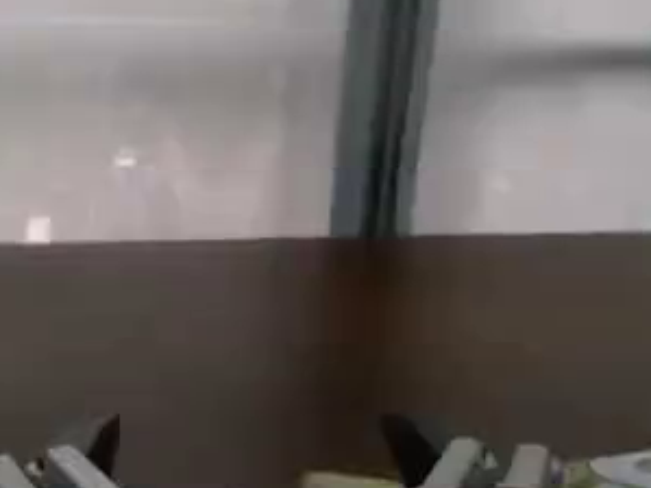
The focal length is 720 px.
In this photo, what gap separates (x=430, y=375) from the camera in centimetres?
47.5

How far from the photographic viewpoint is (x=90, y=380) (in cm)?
42.8

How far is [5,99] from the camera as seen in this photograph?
1.973 feet

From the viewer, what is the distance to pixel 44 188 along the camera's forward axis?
646mm

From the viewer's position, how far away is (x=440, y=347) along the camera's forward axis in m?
0.511

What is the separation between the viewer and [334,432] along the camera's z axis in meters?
0.408

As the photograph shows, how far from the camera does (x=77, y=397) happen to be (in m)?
0.410

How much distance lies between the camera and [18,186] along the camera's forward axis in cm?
63.8

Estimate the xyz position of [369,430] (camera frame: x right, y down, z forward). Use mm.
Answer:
(23, 106, 413)

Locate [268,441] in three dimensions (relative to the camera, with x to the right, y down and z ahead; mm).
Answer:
(-32, 109, 396)

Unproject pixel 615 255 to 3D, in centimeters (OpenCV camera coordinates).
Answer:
(25.4, 1.1, 68.3)

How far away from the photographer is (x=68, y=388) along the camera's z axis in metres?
0.416
